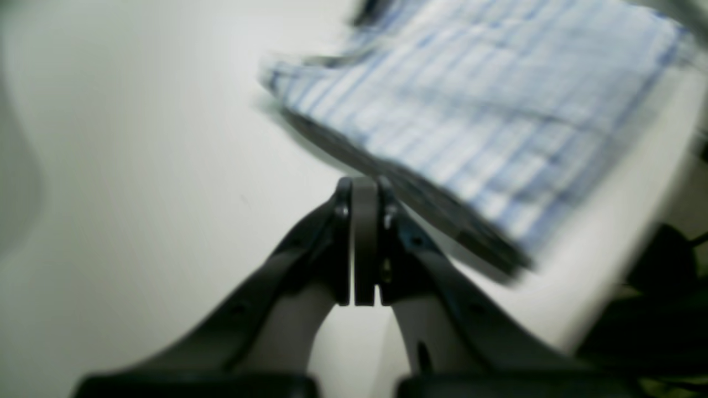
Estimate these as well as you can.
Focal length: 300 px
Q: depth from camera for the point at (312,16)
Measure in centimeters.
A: Maybe 30.3 centimeters.
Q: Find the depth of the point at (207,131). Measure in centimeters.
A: Approximately 26.5 centimeters.
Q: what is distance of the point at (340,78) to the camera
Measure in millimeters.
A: About 253 millimeters.
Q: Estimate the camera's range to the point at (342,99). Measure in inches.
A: 9.6 inches from the camera.
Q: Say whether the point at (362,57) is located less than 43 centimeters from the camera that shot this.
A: Yes.
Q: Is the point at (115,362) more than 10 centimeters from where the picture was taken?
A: Yes.
